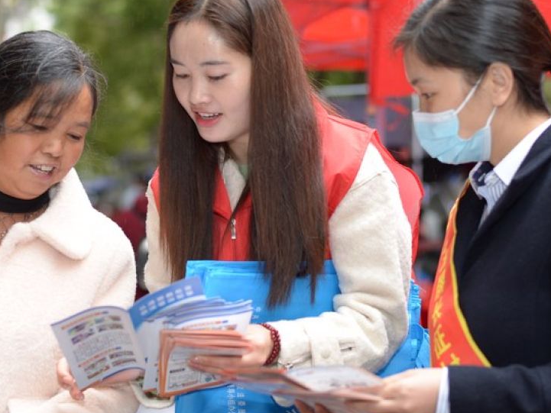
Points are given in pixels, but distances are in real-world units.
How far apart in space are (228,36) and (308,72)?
1.17 feet

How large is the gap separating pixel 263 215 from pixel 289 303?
198 mm

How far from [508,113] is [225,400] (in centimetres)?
91

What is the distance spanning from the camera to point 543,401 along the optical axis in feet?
6.18

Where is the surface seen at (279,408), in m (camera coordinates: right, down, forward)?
(0.01, 0.45, 2.55)

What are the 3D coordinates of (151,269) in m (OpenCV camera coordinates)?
(-0.30, 0.15, 2.74)

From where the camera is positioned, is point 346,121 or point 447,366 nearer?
point 447,366

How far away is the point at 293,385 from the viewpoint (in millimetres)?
1955

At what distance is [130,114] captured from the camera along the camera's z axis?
32.4 meters

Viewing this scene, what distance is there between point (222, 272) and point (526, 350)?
2.42 ft

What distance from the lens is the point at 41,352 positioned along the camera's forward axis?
8.26 feet

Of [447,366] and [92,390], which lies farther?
[92,390]

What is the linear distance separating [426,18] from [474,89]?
0.57 feet

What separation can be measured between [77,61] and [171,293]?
738mm

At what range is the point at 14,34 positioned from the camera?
266cm

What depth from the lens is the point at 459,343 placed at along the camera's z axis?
207 cm

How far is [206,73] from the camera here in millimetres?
2527

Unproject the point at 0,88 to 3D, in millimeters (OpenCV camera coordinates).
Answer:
(-618, -267, 2562)

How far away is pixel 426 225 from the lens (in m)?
9.61

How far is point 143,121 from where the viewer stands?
30.0 m
